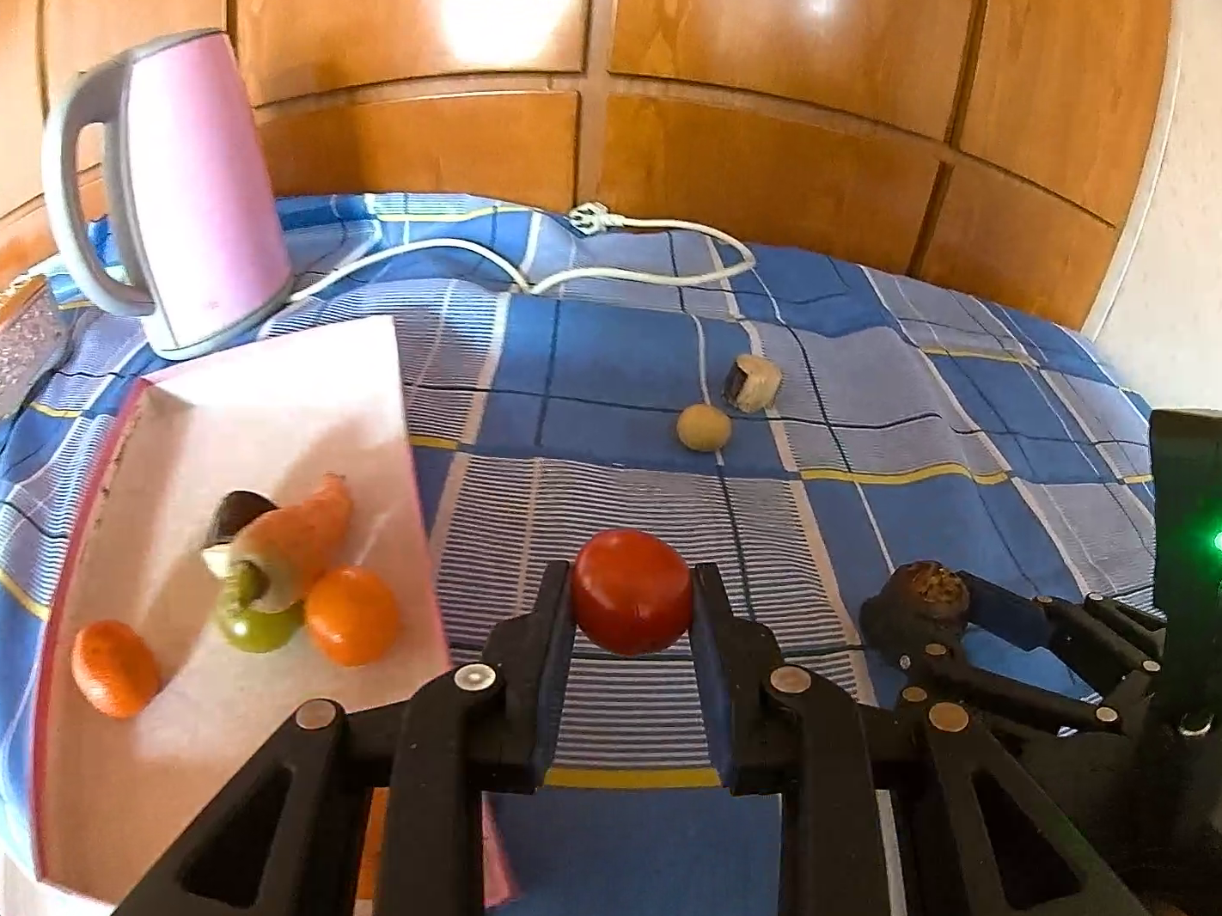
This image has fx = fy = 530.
Prompt: Someone told to hand over the right one of the pink kettle and the red tomato seen at (631, 585), as seen in this photo, gives the pink kettle. Was that wrong?
Response: Yes

Prompt: Suppose the pink kettle stays put and the red tomato seen at (631, 585) is blown toward it. Would the red tomato seen at (631, 585) drift to the right in the photo?
Response: No

Prompt: If the camera were focused on the pink kettle, would switching to the red tomato seen at (631, 585) mean focusing farther away?
Response: No

Prompt: Taking image rows numbered from the top, is the row of the red tomato seen at (631, 585) minus the row of the pink kettle negative or positive?
Response: Positive

